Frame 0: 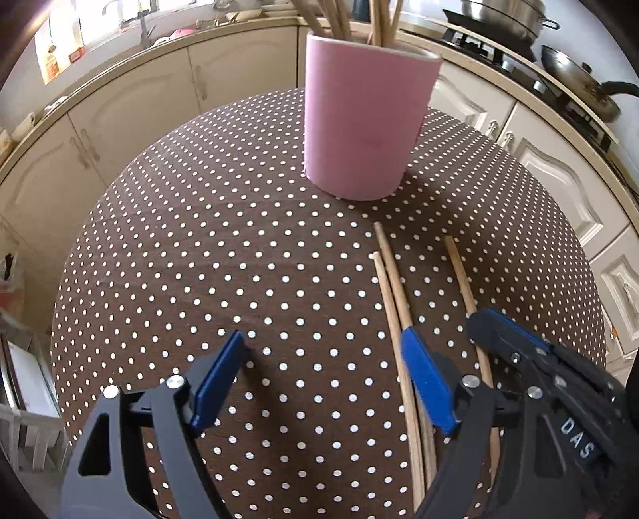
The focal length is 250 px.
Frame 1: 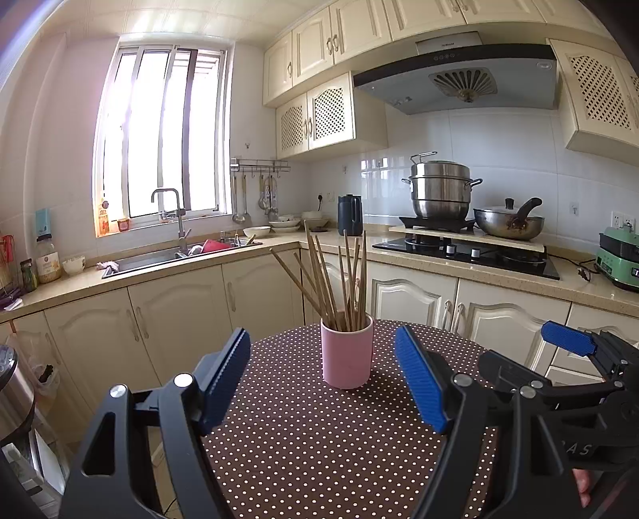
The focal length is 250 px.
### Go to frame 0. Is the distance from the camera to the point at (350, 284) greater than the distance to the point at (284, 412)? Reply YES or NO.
YES.

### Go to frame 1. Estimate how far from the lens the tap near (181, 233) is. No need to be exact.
About 48 inches.

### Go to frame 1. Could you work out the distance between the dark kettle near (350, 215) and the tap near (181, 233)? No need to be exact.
About 38 inches.

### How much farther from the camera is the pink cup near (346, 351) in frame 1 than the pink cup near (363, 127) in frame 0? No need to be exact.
9 inches.

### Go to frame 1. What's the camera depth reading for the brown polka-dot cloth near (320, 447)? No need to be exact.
About 10 inches.

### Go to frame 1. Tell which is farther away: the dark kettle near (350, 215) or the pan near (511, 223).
The dark kettle.

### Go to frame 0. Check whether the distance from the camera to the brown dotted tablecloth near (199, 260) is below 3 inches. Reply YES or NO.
NO.

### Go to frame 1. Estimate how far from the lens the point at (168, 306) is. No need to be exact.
About 33 inches.

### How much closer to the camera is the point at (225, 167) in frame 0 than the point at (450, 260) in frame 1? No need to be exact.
23 inches.

